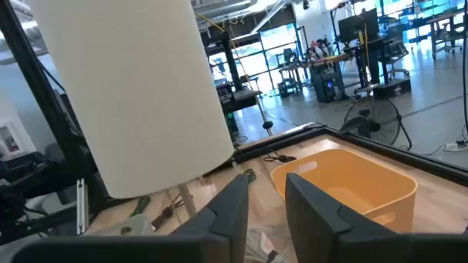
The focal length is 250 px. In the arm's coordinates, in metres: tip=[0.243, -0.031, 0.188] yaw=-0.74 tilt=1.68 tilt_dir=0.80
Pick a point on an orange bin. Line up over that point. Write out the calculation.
Orange bin: pixel (347, 182)
Going straight down, the gripper lands: below the picture
Error right in the picture ≈ 0.133 m
Error up in the picture ≈ 0.317 m
Picture right, in the arm's axes = (cos(yaw), sin(yaw)) = (cos(-0.74), sin(-0.74)) = (0.738, -0.674)
Picture up, in the arm's axes = (-sin(yaw), cos(yaw)) = (0.674, 0.738)
Move = error right · picture right + error up · picture up = 0.133 · (0.738, -0.674) + 0.317 · (0.674, 0.738) = (0.312, 0.144) m
New position = tip + move = (0.243, -0.031) + (0.312, 0.144) = (0.555, 0.113) m
Distance to move = √(0.312² + 0.144²) = 0.344 m
Lined up before the move (within 0.02 m)? 0.344 ≥ 0.02, so no
